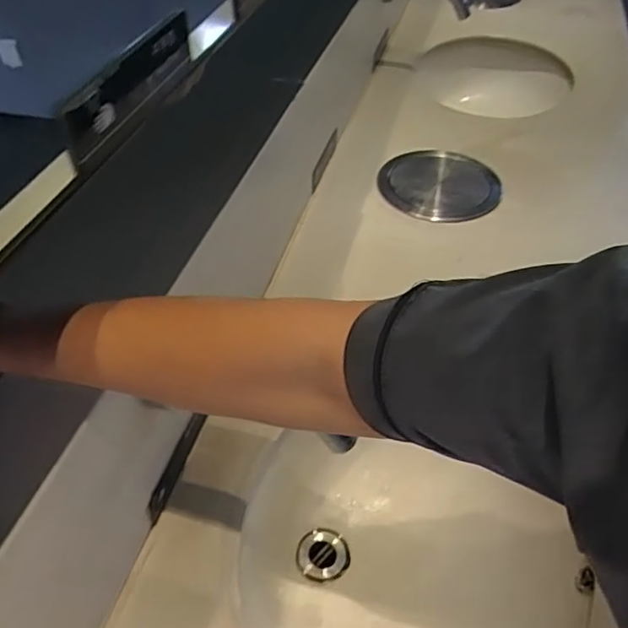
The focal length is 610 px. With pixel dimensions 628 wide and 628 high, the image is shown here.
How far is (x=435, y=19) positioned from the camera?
4.470 feet

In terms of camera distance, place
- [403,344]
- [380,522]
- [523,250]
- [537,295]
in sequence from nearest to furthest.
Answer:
[537,295] < [403,344] < [380,522] < [523,250]

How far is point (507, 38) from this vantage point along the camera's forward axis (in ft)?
4.72

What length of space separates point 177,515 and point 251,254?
435mm

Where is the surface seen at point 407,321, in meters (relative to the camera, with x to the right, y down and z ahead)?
(0.046, 0.004, 0.298)

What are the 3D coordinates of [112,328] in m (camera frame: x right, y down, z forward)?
(-0.116, 0.008, 0.349)

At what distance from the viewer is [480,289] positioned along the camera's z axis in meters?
0.29

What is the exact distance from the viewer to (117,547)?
53.5 centimetres

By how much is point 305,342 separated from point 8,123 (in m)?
2.48

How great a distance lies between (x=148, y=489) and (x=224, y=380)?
26.9cm

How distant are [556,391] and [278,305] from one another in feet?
0.50

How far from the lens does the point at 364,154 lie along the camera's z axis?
1.13 meters

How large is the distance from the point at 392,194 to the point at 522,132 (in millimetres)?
317

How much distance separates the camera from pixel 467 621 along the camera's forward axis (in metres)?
0.63

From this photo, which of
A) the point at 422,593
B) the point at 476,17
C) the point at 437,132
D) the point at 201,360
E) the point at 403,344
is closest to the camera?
the point at 403,344

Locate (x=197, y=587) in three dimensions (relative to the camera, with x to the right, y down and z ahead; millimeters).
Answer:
(-106, 247, 550)

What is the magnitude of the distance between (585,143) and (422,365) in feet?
3.01

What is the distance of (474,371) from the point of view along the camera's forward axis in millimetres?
276

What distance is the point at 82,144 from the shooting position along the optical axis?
0.33 metres

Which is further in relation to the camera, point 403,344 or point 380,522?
point 380,522

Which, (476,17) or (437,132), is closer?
(437,132)

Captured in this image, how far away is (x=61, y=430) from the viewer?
50.8 cm

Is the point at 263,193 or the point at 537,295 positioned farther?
the point at 263,193
